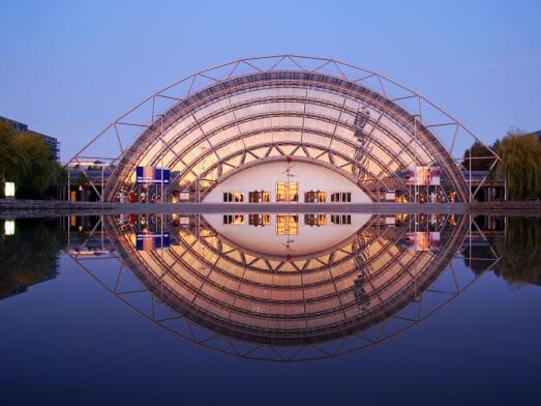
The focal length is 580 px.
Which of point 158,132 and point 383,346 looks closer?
point 383,346

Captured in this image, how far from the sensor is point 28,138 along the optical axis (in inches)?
2485

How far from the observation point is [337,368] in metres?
4.47

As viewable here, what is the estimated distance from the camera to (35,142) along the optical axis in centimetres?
6335

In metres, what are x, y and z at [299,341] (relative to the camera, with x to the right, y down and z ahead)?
(0.27, 1.29, 5.46)

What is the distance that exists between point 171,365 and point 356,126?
74323mm

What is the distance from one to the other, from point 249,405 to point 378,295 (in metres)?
4.56

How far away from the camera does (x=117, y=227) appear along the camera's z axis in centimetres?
2832

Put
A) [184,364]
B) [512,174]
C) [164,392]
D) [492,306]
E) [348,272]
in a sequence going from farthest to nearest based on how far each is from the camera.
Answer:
[512,174]
[348,272]
[492,306]
[184,364]
[164,392]

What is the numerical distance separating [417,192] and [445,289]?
72.9 m

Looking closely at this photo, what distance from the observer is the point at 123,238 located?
19927 mm

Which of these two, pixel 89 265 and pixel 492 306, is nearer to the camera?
pixel 492 306

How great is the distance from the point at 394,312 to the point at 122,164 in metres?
73.3

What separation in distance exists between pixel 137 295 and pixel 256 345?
3113 mm

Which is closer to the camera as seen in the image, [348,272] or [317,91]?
[348,272]

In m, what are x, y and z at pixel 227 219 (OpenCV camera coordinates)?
(-3.10, 1.15, 41.76)

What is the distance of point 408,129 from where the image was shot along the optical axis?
7479 centimetres

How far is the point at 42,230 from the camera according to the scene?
23143mm

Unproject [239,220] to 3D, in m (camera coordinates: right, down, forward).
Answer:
(-2.14, 1.18, 40.24)

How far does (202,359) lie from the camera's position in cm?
473

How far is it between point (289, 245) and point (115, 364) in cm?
1292

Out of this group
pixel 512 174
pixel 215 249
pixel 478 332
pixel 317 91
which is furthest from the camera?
pixel 317 91

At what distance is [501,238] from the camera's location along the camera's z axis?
61.5 feet
